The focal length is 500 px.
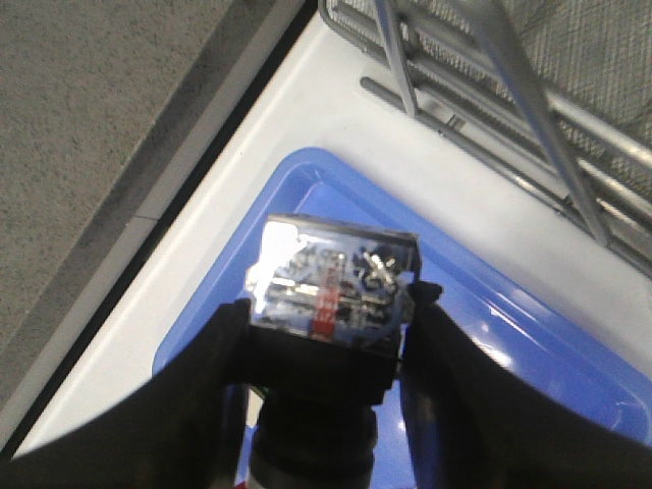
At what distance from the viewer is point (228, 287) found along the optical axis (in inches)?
16.91

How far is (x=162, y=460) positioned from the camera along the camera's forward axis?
0.207 feet

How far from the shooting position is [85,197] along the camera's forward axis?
16.46 inches

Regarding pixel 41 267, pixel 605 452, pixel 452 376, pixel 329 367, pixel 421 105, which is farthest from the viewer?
pixel 41 267

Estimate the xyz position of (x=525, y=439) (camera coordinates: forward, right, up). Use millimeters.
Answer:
(63, 25, -27)

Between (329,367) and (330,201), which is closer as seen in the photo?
(329,367)

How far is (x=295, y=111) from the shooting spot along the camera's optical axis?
452mm

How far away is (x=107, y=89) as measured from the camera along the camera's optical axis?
0.426 meters

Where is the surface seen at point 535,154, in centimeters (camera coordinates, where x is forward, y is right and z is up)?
(29.3, 12.2, 3.9)

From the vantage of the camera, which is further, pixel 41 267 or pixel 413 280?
pixel 41 267

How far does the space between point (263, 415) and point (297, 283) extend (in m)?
0.030

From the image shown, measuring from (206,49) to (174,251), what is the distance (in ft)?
0.636

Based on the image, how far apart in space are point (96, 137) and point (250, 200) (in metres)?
0.138

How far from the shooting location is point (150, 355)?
479 millimetres

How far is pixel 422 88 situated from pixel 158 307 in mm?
318

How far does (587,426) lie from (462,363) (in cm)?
2.2

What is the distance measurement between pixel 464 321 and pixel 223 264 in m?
0.199

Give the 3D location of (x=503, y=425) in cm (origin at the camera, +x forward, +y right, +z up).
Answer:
(6.7, 2.4, -2.7)

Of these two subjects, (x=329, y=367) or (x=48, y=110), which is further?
(x=48, y=110)

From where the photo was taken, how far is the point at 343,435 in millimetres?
104

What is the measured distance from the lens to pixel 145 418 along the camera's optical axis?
0.071m

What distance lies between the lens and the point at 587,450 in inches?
2.43

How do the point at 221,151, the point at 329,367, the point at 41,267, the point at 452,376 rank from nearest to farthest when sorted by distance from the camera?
the point at 452,376, the point at 329,367, the point at 41,267, the point at 221,151
